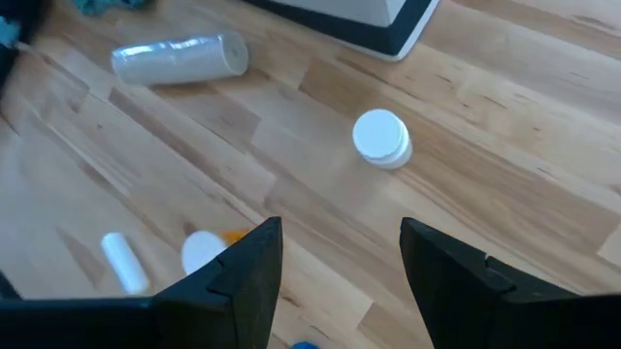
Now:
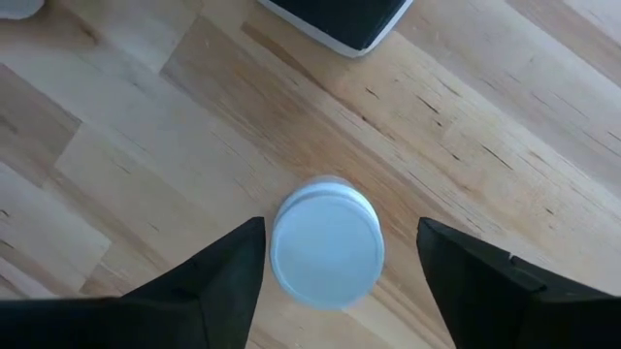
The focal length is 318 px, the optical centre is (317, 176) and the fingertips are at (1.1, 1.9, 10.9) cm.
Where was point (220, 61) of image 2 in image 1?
[327, 77]
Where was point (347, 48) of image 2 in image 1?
[389, 56]
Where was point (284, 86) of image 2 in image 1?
[363, 85]
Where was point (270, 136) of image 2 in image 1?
[355, 110]
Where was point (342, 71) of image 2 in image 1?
[391, 70]
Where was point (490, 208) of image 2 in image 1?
[492, 132]
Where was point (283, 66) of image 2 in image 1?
[361, 74]
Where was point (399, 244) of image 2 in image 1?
[433, 160]
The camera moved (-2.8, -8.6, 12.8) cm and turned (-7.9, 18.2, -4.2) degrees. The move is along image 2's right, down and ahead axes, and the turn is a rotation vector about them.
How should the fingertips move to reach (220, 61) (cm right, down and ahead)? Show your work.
Same point in image 1: (327, 77)
Lens distortion: small
Corrected for the turn = (327, 77) rotated by (7.9, -18.2, 4.2) degrees = (231, 18)
Parallax in y = 18 − 61 = -43 px
Pixels from centre = 18 − 176 = -158 px
Depth = (focal length × move down − pixels from centre × move ahead) ÷ parallax = (318 × (-8.6) − (-158) × 12.8) ÷ (-43) = (-2734.8 − (-2022.4)) ÷ (-43) = -712.4 ÷ (-43) = 16.6 cm
Right of the camera = (x − centre x) × depth ÷ focal length = (220 − 317) × 16.6 ÷ 318 = -5.1 cm
Down from the camera = (y − centre y) × depth ÷ focal length = (61 − 176) × 16.6 ÷ 318 = -6.0 cm
Offset = (right, down, depth) − fingertips = (-5.1, -6.0, 16.6) − (1.1, 1.9, 10.9) = (-6.2, -7.9, 5.7) cm
Between the fingers? no
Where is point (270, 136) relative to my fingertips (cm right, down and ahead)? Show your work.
Same point in image 1: (355, 110)
Lens distortion: small
Corrected for the turn = (355, 110) rotated by (7.9, -18.2, 4.2) degrees = (259, 61)
Parallax in y = 61 − 136 = -75 px
Pixels from centre = 61 − 176 = -115 px
Depth = (focal length × move down − pixels from centre × move ahead) ÷ parallax = (318 × (-8.6) − (-115) × 12.8) ÷ (-75) = (-2734.8 − (-1472)) ÷ (-75) = -1262.8 ÷ (-75) = 16.8 cm
Right of the camera = (x − centre x) × depth ÷ focal length = (270 − 317) × 16.8 ÷ 318 = -2.5 cm
Down from the camera = (y − centre y) × depth ÷ focal length = (136 − 176) × 16.8 ÷ 318 = -2.1 cm
Offset = (right, down, depth) − fingertips = (-2.5, -2.1, 16.8) − (1.1, 1.9, 10.9) = (-3.6, -4.0, 5.9) cm
Between the fingers? no
